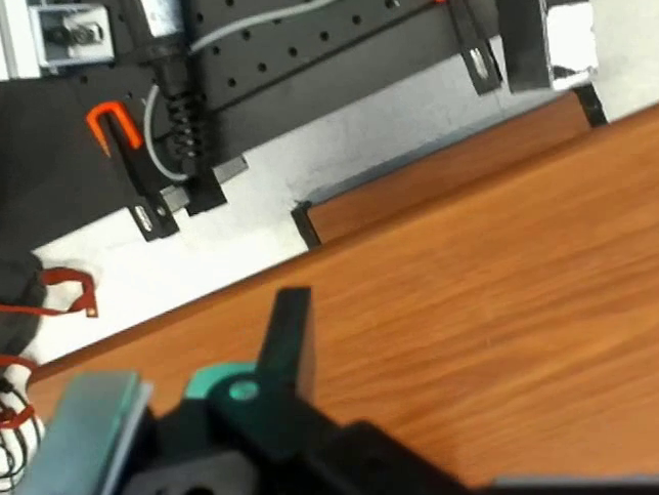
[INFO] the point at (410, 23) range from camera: 519 millimeters.
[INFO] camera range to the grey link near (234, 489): 118 millimeters.
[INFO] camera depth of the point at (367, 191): 1210 millimeters.
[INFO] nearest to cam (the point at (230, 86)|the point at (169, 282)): The point at (230, 86).
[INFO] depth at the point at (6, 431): 1569 millimeters.
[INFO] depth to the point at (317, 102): 551 millimeters.
